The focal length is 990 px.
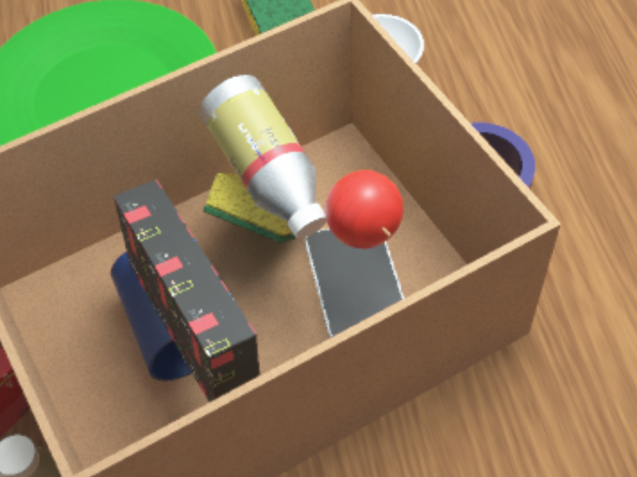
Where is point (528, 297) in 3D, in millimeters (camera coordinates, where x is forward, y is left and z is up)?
(822, -175, -49)

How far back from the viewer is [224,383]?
727 millimetres

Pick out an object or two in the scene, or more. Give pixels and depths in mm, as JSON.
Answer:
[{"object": "bottle", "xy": [263, 152], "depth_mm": 790}]

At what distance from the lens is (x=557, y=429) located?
32.84 inches

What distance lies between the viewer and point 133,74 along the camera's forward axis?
3.538 ft

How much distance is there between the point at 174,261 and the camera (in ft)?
2.46

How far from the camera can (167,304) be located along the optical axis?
765 mm

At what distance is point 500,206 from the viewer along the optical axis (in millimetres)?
810

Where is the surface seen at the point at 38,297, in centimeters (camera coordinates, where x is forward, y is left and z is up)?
(92.2, 26.1, -5.5)

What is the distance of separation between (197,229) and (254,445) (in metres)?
0.28

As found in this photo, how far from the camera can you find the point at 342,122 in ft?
3.35

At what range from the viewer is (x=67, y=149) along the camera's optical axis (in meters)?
0.84
